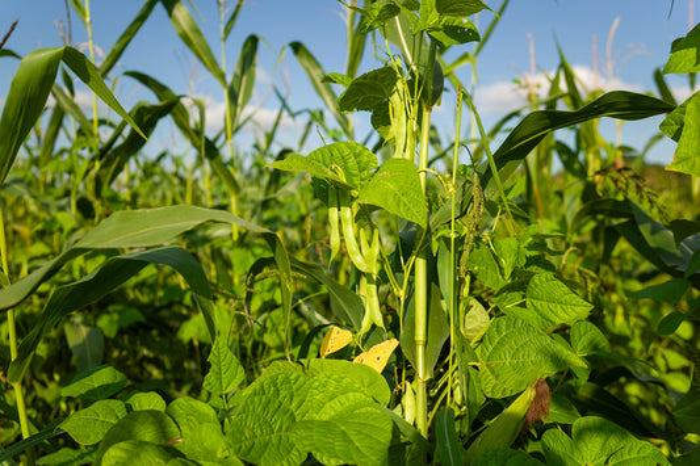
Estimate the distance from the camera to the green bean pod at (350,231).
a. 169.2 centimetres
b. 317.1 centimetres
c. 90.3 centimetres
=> c. 90.3 centimetres
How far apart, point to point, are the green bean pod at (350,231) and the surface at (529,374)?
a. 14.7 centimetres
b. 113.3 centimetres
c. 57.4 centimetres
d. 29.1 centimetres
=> d. 29.1 centimetres
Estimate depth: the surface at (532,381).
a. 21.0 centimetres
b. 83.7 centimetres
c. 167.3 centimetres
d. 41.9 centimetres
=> b. 83.7 centimetres
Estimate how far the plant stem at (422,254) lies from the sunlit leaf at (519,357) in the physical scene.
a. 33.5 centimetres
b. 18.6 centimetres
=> b. 18.6 centimetres
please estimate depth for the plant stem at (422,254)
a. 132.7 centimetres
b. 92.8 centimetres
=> b. 92.8 centimetres
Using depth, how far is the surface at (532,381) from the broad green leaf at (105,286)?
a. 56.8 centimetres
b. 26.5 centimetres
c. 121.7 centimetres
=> a. 56.8 centimetres
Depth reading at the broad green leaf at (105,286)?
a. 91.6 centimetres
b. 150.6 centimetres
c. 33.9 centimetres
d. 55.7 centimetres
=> a. 91.6 centimetres
